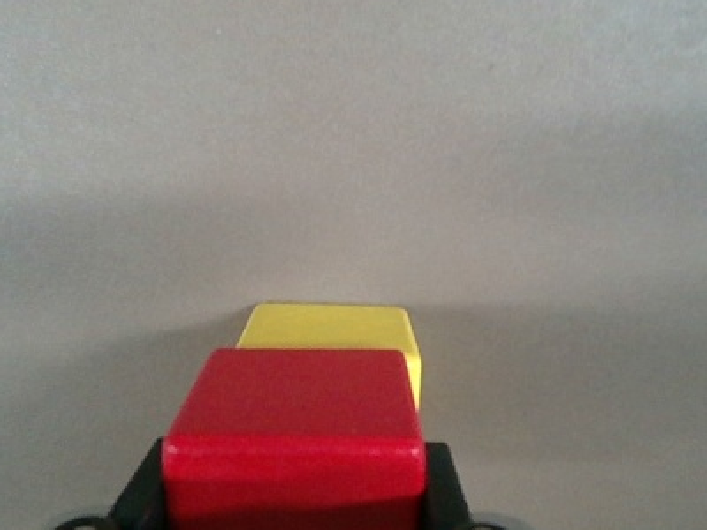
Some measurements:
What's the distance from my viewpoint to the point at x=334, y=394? Approximately 14.8 centimetres.
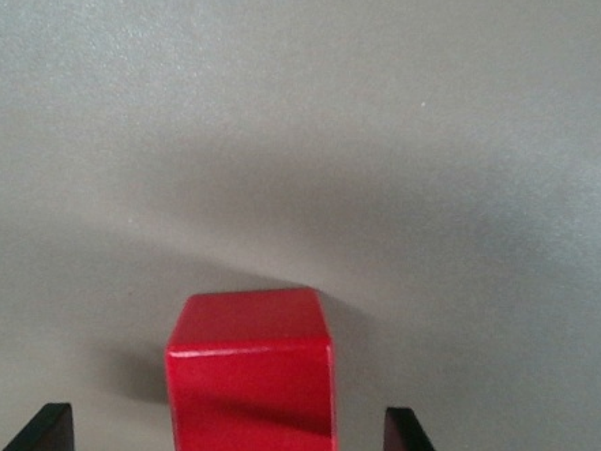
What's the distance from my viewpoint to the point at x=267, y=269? Approximately 19.3 centimetres.
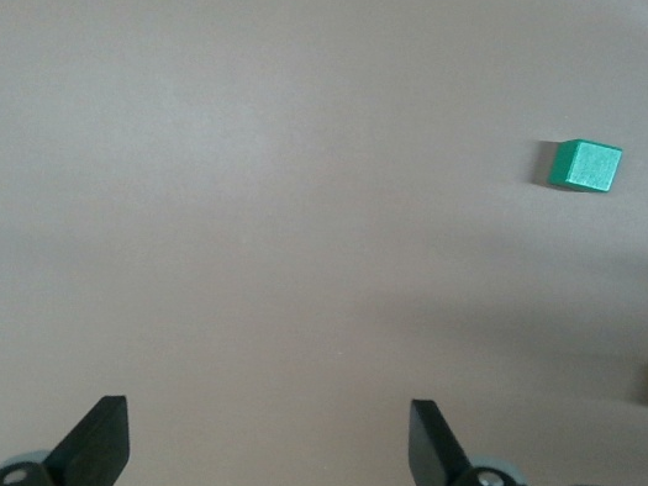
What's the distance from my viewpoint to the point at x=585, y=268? Approximately 59.8 centimetres.
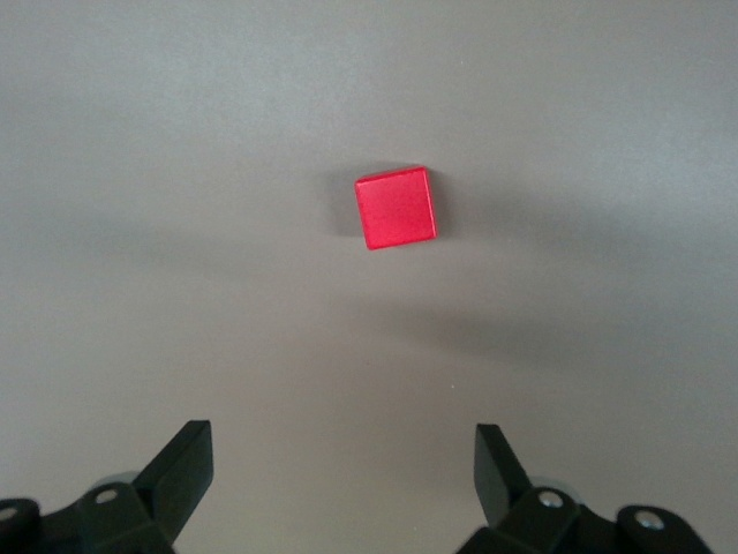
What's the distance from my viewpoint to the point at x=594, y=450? Approximately 40.3 centimetres.
